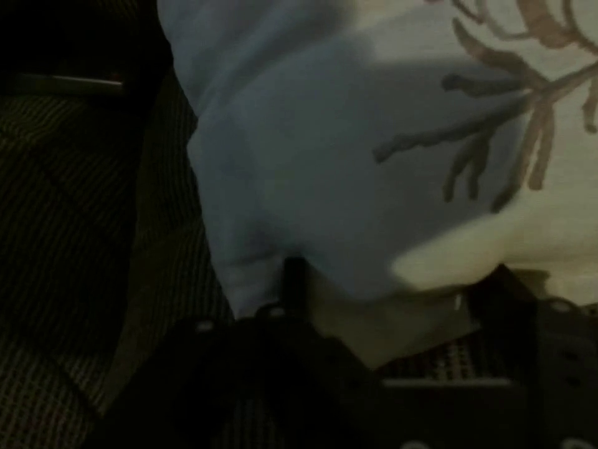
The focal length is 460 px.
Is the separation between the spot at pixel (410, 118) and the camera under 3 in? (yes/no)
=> No.
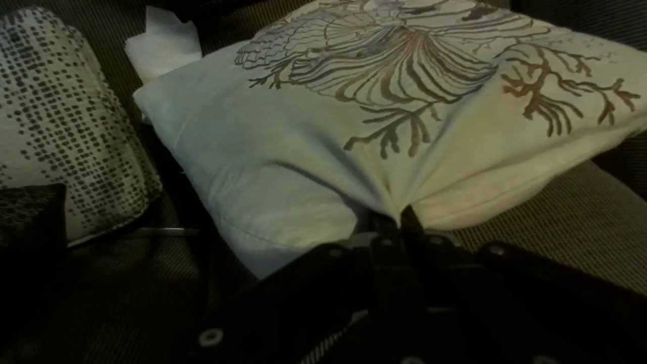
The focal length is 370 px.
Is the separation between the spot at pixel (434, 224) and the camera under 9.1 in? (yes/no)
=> Yes.
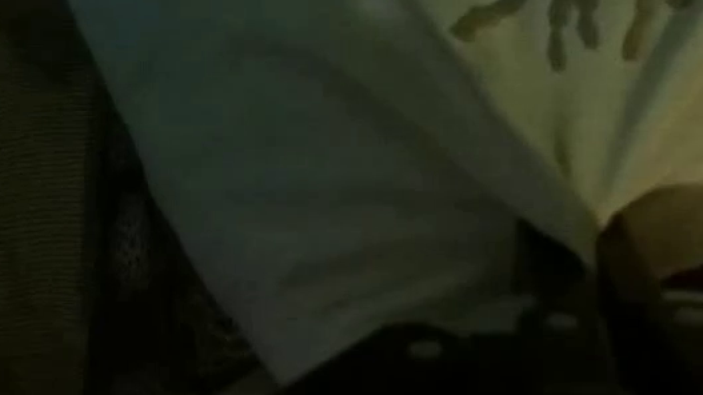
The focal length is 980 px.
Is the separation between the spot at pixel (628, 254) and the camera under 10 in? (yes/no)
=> Yes.
